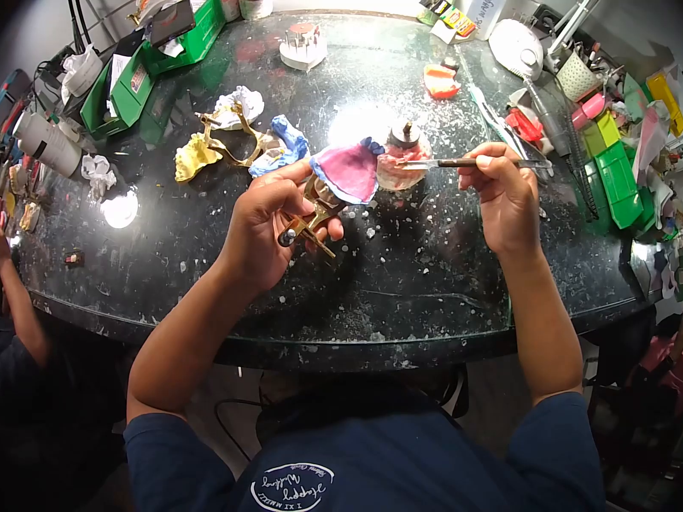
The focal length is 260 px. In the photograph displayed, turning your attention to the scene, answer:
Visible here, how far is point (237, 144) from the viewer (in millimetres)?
295

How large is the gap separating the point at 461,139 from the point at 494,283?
19.8cm

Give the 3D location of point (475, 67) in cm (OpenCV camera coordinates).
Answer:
(23.9, -34.4, 33.8)

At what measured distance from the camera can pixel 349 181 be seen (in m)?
0.225

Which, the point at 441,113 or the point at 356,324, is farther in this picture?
the point at 441,113

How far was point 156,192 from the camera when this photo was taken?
0.923 feet

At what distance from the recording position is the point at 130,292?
0.854ft

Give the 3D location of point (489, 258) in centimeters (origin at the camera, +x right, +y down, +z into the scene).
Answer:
(17.9, 0.3, 28.4)

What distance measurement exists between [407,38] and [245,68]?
288 millimetres

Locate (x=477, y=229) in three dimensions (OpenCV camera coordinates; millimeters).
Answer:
(165, -32, 290)

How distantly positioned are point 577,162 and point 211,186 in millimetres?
613

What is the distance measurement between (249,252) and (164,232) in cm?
18.9

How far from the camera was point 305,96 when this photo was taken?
1.013ft

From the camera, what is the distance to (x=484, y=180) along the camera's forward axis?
251 millimetres

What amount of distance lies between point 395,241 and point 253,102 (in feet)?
0.795

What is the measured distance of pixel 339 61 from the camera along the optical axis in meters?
0.321

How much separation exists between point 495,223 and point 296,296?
22.3 cm

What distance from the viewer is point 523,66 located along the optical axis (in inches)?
12.47

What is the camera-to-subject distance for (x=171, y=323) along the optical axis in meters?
0.200
